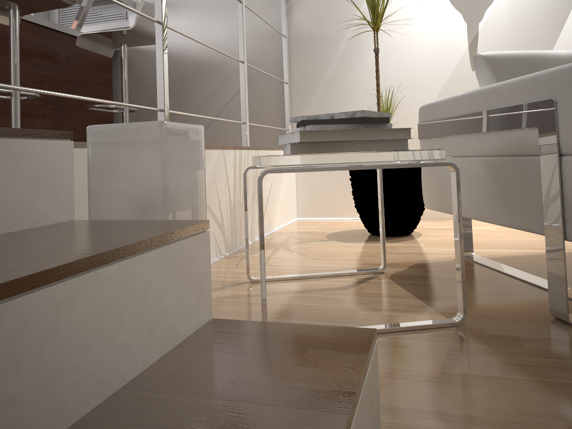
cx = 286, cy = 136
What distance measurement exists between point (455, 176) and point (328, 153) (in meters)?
0.30

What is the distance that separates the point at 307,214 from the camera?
3069mm

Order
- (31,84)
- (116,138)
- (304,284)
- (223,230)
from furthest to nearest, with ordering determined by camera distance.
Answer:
(31,84) > (223,230) > (304,284) > (116,138)

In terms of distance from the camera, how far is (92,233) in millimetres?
655

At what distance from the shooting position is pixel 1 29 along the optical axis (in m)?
2.54

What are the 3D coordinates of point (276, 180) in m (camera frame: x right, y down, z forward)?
(-0.05, 0.25, 2.73)

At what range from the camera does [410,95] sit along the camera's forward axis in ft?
9.56

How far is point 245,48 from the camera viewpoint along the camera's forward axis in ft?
7.87

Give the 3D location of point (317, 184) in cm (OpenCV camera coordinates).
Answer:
(20, 30, 306)

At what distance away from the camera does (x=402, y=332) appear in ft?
3.52

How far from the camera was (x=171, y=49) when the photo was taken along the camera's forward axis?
3382 mm

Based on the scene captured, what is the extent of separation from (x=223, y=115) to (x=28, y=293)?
9.36 feet

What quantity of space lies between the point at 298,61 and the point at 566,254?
6.13 feet

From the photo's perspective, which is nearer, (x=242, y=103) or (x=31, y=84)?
(x=242, y=103)

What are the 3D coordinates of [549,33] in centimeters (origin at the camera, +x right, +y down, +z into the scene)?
(146, -57, 271)

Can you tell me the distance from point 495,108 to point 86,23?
3.32 metres

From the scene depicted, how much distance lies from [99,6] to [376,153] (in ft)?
9.47

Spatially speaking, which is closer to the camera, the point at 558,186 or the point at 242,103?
the point at 558,186

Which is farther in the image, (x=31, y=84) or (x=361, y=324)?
(x=31, y=84)

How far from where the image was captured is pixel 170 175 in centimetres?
101

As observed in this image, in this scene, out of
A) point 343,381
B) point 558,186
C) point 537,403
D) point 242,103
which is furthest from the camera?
point 242,103

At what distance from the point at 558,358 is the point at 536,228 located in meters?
0.34

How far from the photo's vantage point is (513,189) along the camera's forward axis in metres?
1.26
